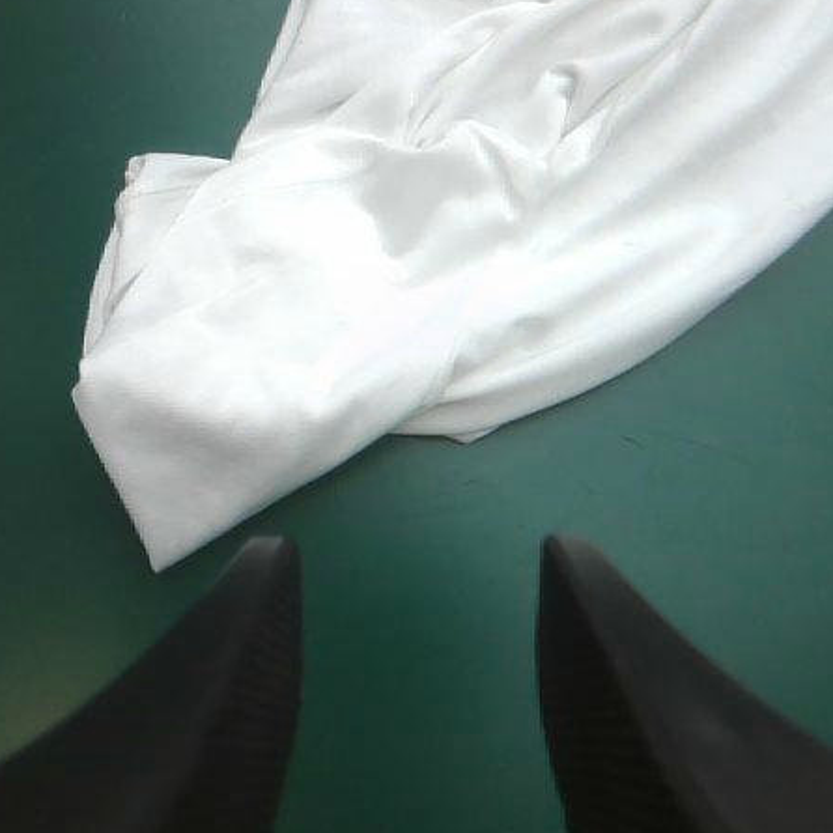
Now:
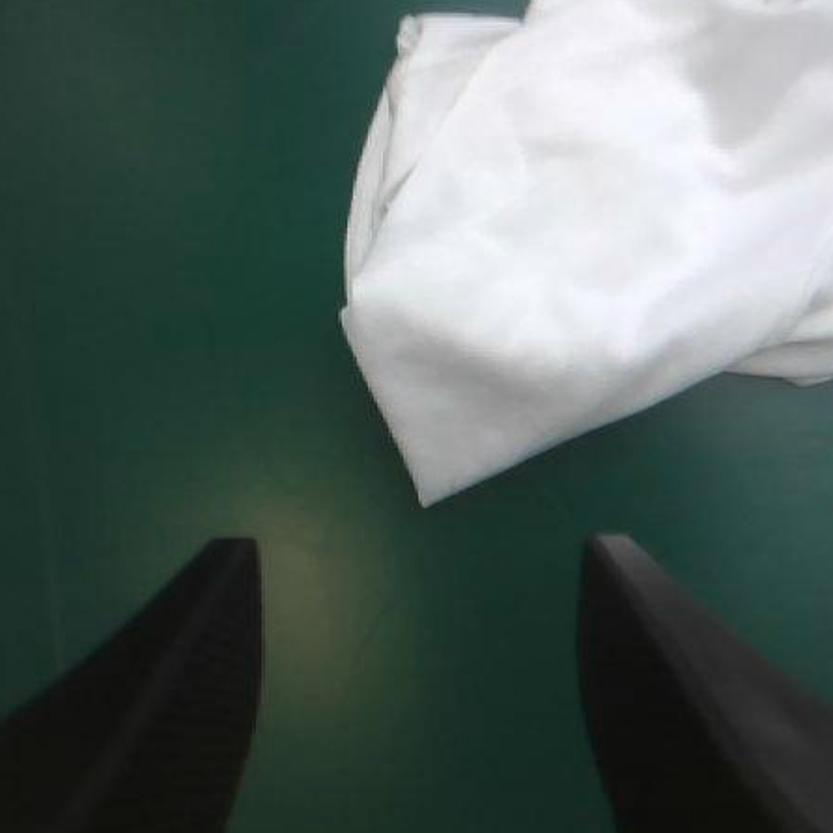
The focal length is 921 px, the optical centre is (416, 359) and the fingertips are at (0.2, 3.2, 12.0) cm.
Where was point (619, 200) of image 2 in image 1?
[309, 294]
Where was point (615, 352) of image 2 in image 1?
[309, 412]
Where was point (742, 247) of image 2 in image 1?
[404, 328]
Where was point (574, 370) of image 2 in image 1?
[276, 429]
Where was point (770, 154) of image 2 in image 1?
[426, 260]
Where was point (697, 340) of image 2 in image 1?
[373, 400]
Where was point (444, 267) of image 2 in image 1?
[164, 348]
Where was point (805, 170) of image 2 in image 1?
[453, 272]
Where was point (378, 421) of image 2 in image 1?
[110, 492]
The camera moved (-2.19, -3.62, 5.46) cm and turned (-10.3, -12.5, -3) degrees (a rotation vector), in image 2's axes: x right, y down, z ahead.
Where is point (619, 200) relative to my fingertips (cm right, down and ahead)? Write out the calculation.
Same point in image 1: (309, 294)
Lens distortion: small
With the camera's turn undone = (309, 294) rotated by (10.3, 12.5, 3) degrees = (519, 123)
Parallax in x = 519 - 619 = -100 px
Pixels from centre = 519 - 416 = 103 px
Depth = (focal length * move right - pixels from centre * move ahead) / parallax = (921 * (-2.19) - 103 * 5.46) / (-100) = (-2016.99 - 562.38) / (-100) = -2579.37 / (-100) = 25.8 cm
Right of the camera = (x - centre x) * depth / focal length = (619 - 416) * 25.8 / 921 = 5.7 cm
Down from the camera = (y - centre y) * depth / focal length = (200 - 359) * 25.8 / 921 = -4.5 cm
Offset = (right, down, depth) - fingertips = (5.7, -4.5, 25.8) - (0.2, 3.2, 12.0) = (5.5, -7.7, 13.8) cm
Would closing now pinch that exact spot? no
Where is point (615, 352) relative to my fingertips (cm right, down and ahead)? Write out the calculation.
Same point in image 1: (309, 412)
Lens distortion: small
With the camera's turn undone = (309, 412) rotated by (10.3, 12.5, 3) degrees = (513, 245)
Parallax in y = 245 - 352 = -107 px
Pixels from centre = 245 - 359 = -114 px
Depth = (focal length * move down - pixels from centre * move ahead) / parallax = (921 * (-3.62) - (-114) * 5.46) / (-107) = (-3334.02 - (-622.44)) / (-107) = -2711.58 / (-107) = 25.3 cm
Right of the camera = (x - centre x) * depth / focal length = (615 - 416) * 25.3 / 921 = 5.5 cm
Down from the camera = (y - centre y) * depth / focal length = (352 - 359) * 25.3 / 921 = -0.2 cm
Offset = (right, down, depth) - fingertips = (5.5, -0.2, 25.3) - (0.2, 3.2, 12.0) = (5.3, -3.4, 13.3) cm
Would closing now pinch that exact spot? no
